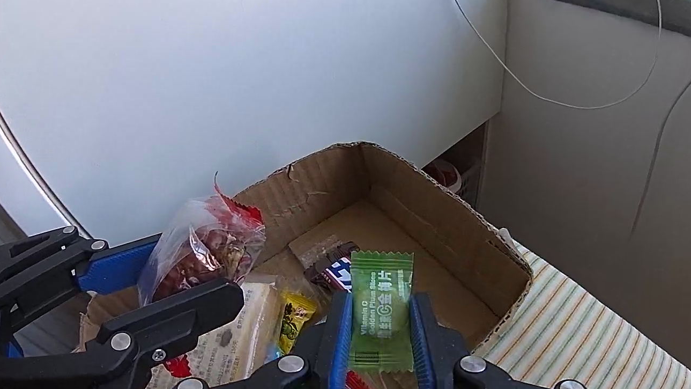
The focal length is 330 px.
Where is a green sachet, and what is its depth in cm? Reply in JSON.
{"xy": [381, 308], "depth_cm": 11.7}
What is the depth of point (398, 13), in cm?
30.9
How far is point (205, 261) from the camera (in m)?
0.10
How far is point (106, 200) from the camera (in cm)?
20.4
